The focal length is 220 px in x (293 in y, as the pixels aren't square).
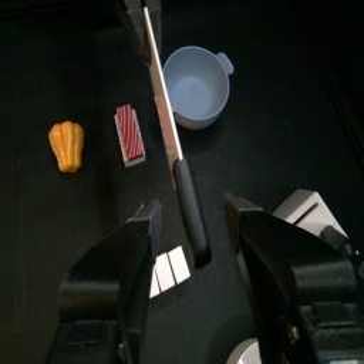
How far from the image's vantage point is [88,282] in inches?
2.83

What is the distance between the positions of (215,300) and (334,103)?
45.5 centimetres

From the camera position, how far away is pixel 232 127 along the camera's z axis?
19.69 inches

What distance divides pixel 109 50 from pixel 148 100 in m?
0.153

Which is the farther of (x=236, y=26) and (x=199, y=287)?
(x=236, y=26)

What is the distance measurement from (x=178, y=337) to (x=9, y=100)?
0.515m

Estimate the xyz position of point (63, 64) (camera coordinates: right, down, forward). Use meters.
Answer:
(-0.282, -0.211, 0.527)

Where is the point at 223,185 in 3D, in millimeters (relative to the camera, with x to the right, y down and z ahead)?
(86, 4, 456)

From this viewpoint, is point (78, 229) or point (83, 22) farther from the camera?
point (83, 22)

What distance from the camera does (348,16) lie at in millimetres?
502

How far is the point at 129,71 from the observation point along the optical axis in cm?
53.2

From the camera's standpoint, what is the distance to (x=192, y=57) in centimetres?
50.1

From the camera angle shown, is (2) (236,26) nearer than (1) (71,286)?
No

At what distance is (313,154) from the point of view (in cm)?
49.1

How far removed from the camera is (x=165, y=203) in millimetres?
436

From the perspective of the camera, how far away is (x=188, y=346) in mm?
364

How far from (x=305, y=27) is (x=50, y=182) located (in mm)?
690

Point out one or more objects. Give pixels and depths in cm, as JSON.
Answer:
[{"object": "blue bowl", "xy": [198, 86], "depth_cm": 52.1}, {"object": "red block", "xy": [131, 132], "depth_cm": 44.6}]
